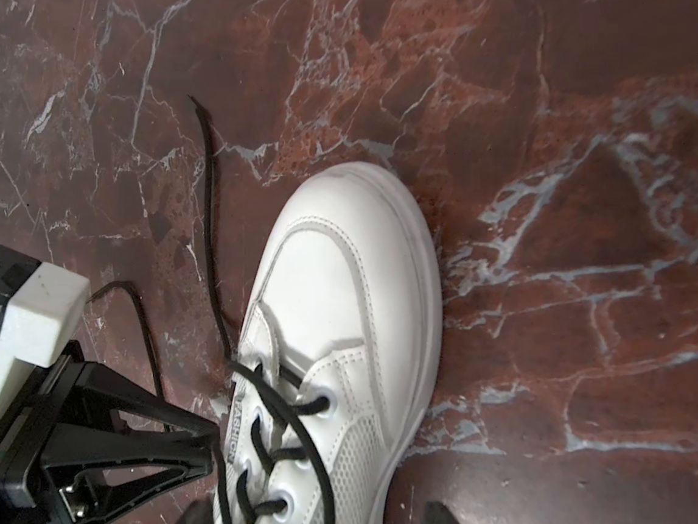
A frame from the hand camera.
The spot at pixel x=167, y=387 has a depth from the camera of 294 mm.
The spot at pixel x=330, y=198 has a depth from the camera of 157 mm.
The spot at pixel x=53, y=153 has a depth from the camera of 404 mm.
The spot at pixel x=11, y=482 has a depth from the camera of 161 mm.
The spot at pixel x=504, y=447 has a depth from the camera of 164 mm.
